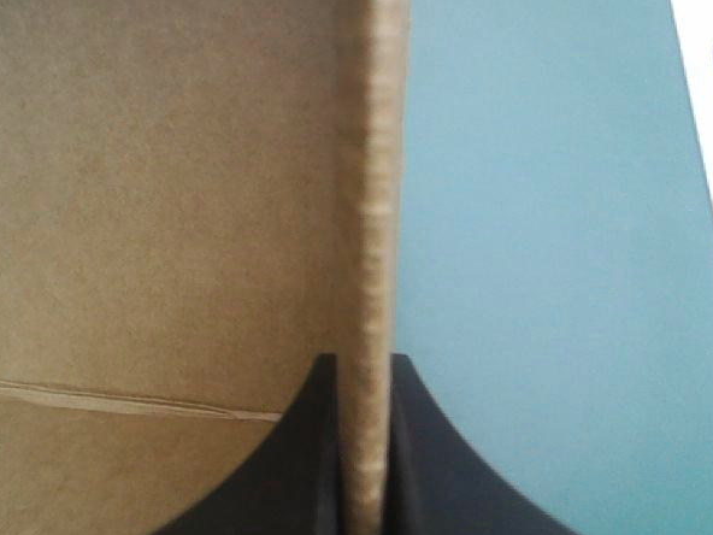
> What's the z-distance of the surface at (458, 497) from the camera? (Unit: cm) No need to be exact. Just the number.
7
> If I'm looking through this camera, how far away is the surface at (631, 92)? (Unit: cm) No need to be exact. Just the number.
39
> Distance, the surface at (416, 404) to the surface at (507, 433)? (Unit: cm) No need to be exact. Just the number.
28
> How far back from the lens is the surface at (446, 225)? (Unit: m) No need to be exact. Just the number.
0.38
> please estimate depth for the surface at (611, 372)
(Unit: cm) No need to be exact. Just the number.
36
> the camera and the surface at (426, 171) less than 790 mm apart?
yes
